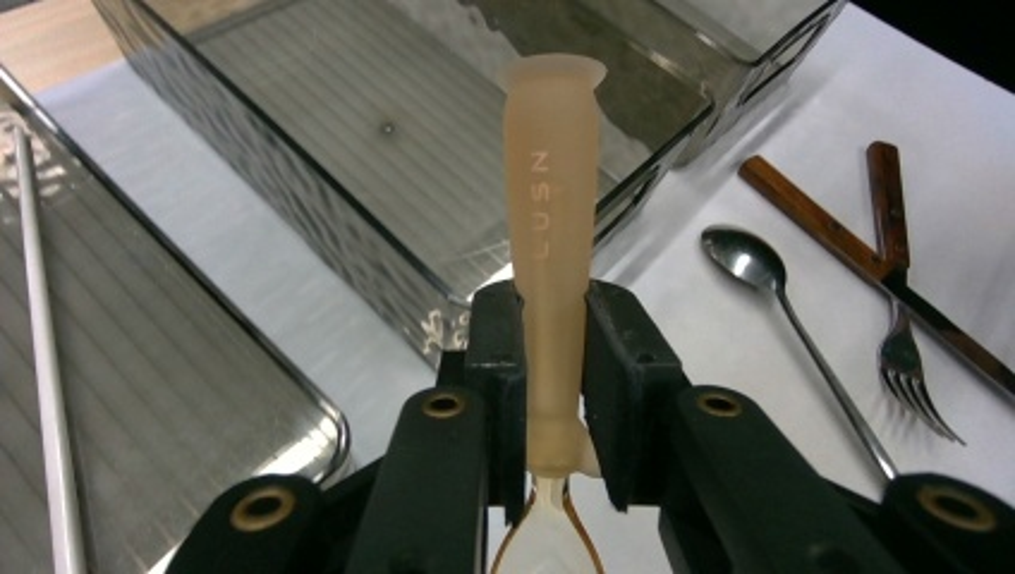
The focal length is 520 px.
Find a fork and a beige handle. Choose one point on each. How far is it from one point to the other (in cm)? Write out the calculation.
Fork: pixel (901, 364), depth ≈ 26.3 cm
Beige handle: pixel (551, 113), depth ≈ 7.8 cm
Difference in the image plane ≈ 20.6 cm
Depth difference = 26.3 - 7.8 = 18.5 cm
Total distance = √(difference in the image plane² + depth difference²) = √(20.6² + 18.5²) = 27.7 cm
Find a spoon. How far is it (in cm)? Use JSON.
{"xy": [740, 254], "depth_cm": 27.7}
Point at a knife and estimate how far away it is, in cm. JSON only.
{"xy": [874, 269], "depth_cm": 28.0}
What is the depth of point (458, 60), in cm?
31.6
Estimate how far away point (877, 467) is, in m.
0.24
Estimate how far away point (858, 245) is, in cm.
28.6
